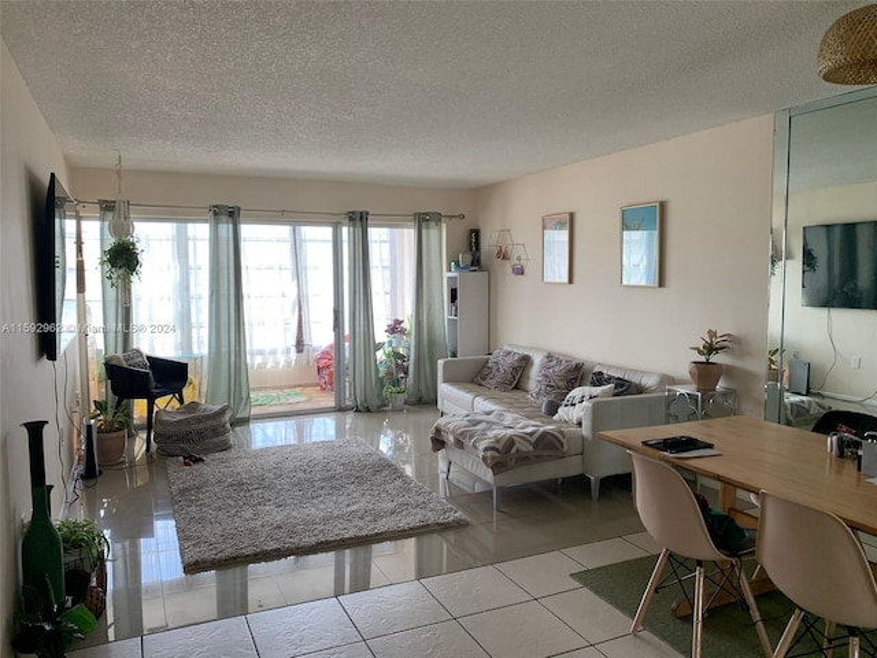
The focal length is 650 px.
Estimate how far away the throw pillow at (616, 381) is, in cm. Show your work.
Endpoints: (590, 376), (641, 392)
True size: about 40.1 cm
Size in pixels = sqrt((641 - 590)^2 + (392 - 376)^2) = 53 px
Depth = focal length * true size / size in pixels = 650 * 40.1 / 53 = 491.8 cm
